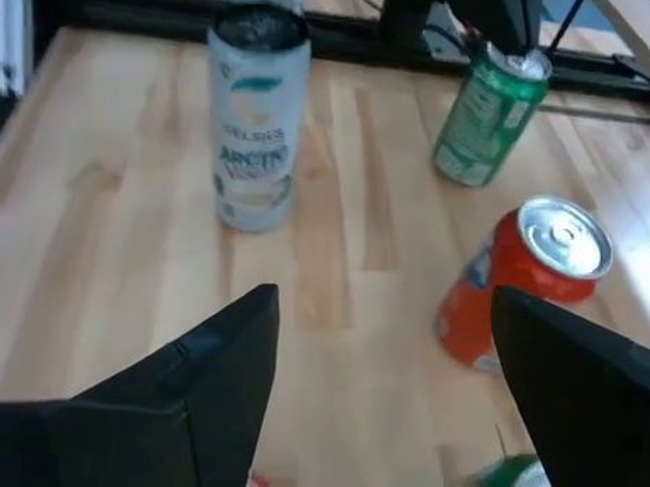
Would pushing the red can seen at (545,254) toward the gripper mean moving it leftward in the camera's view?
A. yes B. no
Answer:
A
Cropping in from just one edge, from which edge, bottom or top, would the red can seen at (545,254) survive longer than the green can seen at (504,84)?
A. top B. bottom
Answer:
A
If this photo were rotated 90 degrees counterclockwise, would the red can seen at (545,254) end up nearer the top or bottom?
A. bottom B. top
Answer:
B
